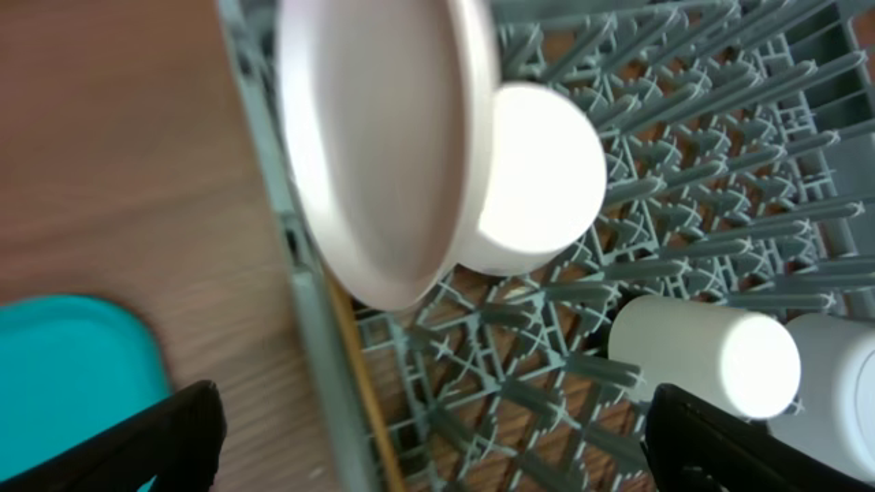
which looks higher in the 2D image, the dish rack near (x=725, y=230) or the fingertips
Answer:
The dish rack near (x=725, y=230)
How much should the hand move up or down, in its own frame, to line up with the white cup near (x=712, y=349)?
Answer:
8.2 centimetres down
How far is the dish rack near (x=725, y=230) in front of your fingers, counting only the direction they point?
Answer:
About 27.0 centimetres
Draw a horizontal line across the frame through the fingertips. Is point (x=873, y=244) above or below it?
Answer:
Above
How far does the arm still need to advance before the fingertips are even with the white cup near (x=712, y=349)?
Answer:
About 12.6 centimetres
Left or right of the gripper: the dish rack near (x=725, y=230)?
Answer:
Right
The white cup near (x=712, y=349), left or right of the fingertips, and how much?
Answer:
15.3 centimetres to the right
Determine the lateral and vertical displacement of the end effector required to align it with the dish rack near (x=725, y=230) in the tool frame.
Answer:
24.2 centimetres to the right and 7.1 centimetres down
